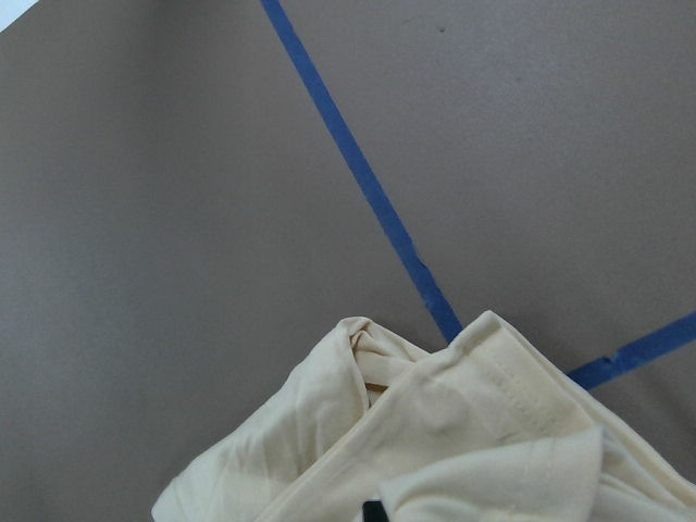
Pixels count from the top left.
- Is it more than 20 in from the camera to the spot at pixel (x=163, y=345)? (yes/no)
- no
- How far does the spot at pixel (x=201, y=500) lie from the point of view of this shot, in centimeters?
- I'd say 23.7 cm.
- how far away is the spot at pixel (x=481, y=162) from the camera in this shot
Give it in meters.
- 0.250 m.
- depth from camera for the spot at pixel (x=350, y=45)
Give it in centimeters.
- About 28.6 cm.
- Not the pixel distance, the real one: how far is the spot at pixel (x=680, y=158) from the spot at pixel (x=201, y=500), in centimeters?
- Approximately 26.8 cm.
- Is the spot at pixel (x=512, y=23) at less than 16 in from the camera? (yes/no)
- yes
